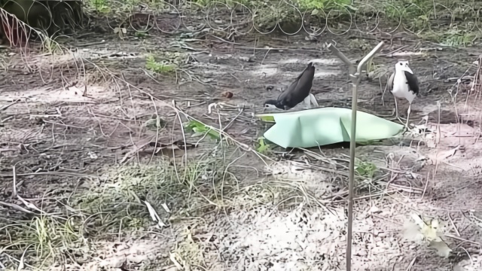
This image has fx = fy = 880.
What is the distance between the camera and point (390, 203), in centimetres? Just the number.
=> 277.8
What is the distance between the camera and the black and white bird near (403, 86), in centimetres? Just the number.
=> 319.0
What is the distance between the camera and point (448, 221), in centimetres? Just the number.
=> 270.4
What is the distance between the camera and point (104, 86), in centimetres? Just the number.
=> 353.7
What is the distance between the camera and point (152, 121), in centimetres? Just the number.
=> 324.9
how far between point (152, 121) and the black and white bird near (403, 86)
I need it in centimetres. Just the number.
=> 92.6
